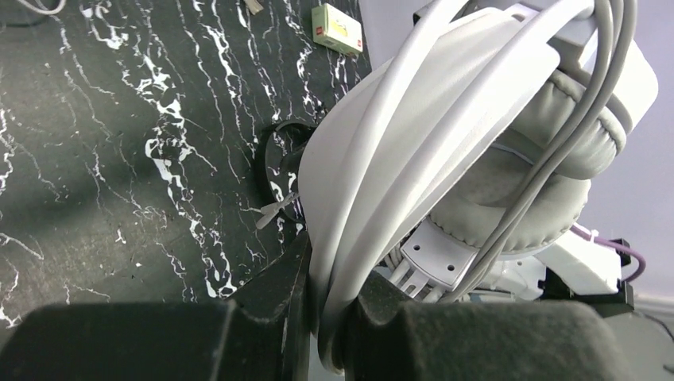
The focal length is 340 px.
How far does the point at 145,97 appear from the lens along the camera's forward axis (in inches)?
14.29

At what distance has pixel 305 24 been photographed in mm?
577

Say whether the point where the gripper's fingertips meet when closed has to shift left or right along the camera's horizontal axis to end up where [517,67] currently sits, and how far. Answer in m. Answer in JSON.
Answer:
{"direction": "right", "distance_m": 0.049}

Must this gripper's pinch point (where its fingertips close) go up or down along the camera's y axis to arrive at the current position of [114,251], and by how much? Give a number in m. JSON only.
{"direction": "down", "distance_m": 0.039}

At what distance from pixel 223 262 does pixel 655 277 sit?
2.519ft

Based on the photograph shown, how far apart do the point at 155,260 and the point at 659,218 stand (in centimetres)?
80.8

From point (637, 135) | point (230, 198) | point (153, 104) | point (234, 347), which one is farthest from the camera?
point (637, 135)

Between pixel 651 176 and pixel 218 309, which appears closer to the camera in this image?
pixel 218 309

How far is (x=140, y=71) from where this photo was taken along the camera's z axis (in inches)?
14.10

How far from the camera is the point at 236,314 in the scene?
34 millimetres

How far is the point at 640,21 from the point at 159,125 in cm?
71.9

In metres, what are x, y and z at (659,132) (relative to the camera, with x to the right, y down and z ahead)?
(0.546, -0.101, 0.564)

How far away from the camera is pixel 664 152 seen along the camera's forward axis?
1.869ft

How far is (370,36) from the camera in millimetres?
759

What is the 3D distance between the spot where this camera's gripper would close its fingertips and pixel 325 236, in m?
0.057

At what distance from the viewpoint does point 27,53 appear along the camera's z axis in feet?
0.934

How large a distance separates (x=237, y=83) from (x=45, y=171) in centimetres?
24.4

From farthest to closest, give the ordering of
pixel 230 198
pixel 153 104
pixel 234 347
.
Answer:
pixel 230 198 → pixel 153 104 → pixel 234 347

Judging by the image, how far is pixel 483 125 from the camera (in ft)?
0.277

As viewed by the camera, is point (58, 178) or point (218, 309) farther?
point (58, 178)

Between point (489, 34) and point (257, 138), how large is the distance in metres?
0.425

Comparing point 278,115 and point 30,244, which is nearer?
point 30,244

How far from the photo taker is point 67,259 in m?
0.306

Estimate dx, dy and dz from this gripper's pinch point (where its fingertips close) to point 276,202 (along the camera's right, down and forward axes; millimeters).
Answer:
(-77, -6, 353)

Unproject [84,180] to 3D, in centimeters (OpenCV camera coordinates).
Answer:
(-23.0, -1.2, 31.7)

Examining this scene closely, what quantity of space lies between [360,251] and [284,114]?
1.565 ft

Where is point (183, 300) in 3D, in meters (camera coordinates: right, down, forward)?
(-0.171, 0.124, 0.396)
